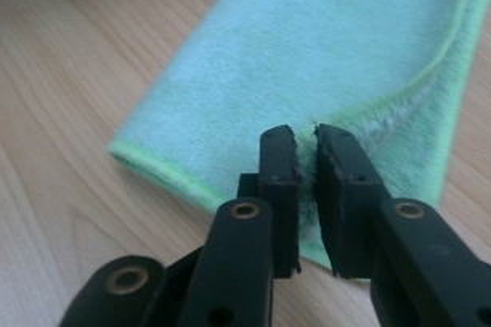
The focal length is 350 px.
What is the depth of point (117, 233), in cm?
13.7
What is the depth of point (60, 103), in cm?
16.5
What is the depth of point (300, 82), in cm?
16.3
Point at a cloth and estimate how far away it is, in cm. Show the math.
Position in the image: (320, 47)
Edges: (212, 7), (457, 125)
Apparent size = √((457 − 212)² + (125 − 7)²) = 272 px
Real size ≈ 13.2 cm
Depth = focal length × real size ÷ apparent size = 350 × 13.2 ÷ 272 = 17.0 cm
